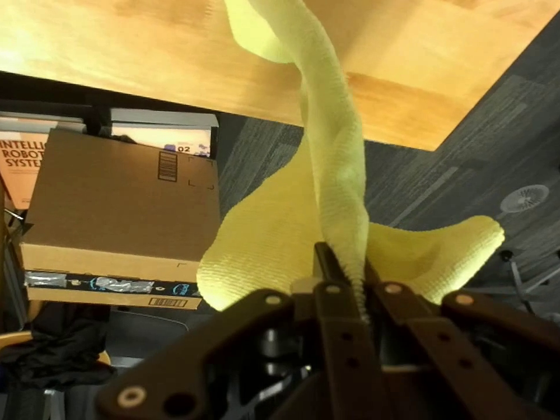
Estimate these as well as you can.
What's the 3D distance the surface at <90, 130> to the surface at <506, 204>? (Unit: inches) Answer in a sentence.
The vector from the surface at <90, 130> to the surface at <506, 204> has a length of 82.0 in.
How much more remote from the camera is the surface at <506, 204> than the surface at <487, 320>? (Unit: inches) Answer in a sentence.
Relative to the surface at <487, 320>, the surface at <506, 204> is further back by 84.1 in.
From where this photo was taken, how far away is the surface at <192, 276>? (Unit: inches) Answer in a sentence.
The z-distance from the camera to the surface at <192, 276> is 31.6 in.
Is the separation between the surface at <540, 150> and the camera under 130 in? Answer yes or no.
Yes
What's the z-distance of the surface at <90, 130> from the camera? (Unit: inches) Answer in a sentence.
From where the picture was taken, the surface at <90, 130> is about 33.7 in away.
Which of these two is further from the camera: the surface at <447, 16>, the surface at <494, 321>? Answer in a sentence.
Of the surface at <447, 16> and the surface at <494, 321>, the more remote from the camera is the surface at <447, 16>.
What distance is there between the surface at <447, 16> and the surface at <494, 321>? (Unit: inches) Answer in a sentence.
As the crow flies, the surface at <447, 16> to the surface at <494, 321> is 12.4 in.
Measure the surface at <487, 320> to the surface at <540, 150>, straight line. (Unit: inches) Answer in a sentence.
The distance of the surface at <487, 320> from the surface at <540, 150> is about 84.3 in.
